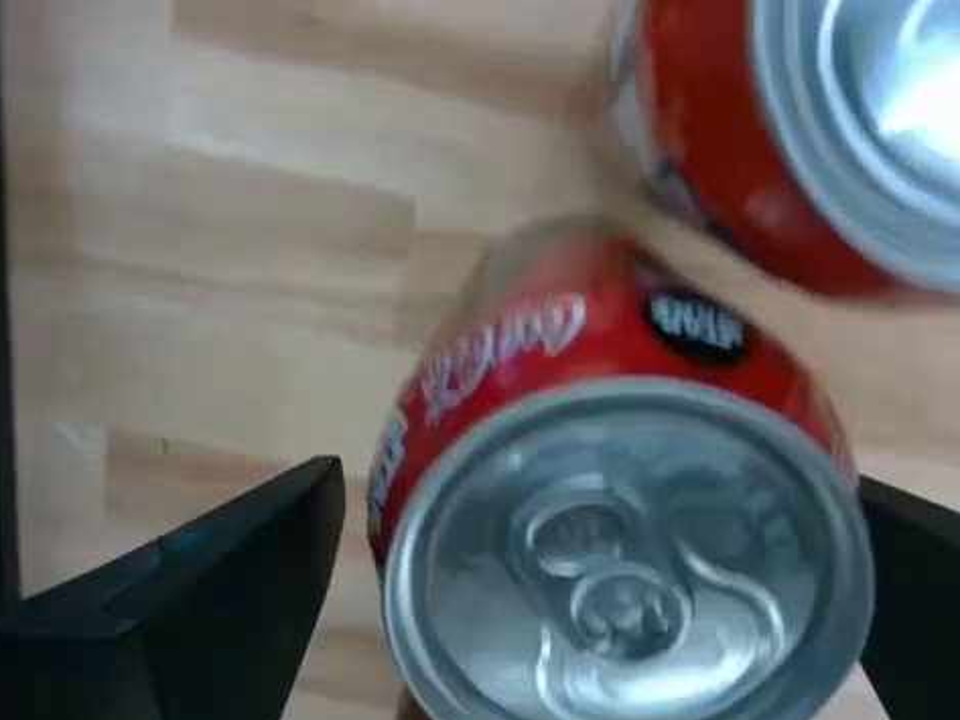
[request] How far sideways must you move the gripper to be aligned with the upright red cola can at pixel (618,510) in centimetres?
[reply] Probably 0.2 centimetres to the right.
